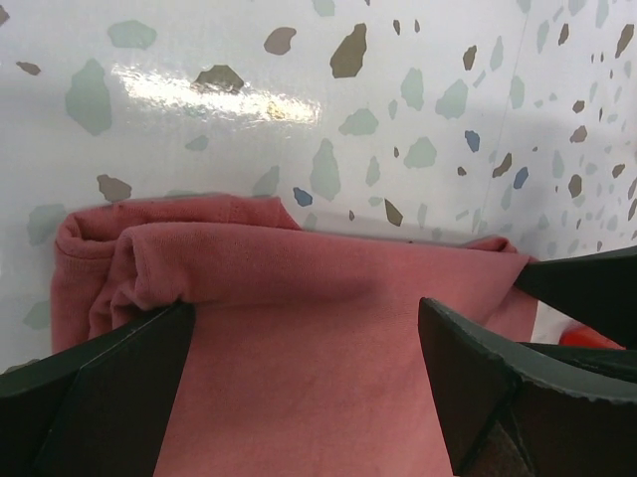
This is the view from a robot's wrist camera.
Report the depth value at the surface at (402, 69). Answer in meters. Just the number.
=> 0.177
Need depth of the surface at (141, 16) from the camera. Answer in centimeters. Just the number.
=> 12.1
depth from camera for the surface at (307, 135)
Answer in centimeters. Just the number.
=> 16.2
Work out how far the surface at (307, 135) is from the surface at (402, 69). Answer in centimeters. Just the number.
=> 5.8
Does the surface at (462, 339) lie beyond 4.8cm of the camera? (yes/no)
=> yes
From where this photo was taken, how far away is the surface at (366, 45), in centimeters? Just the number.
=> 16.4
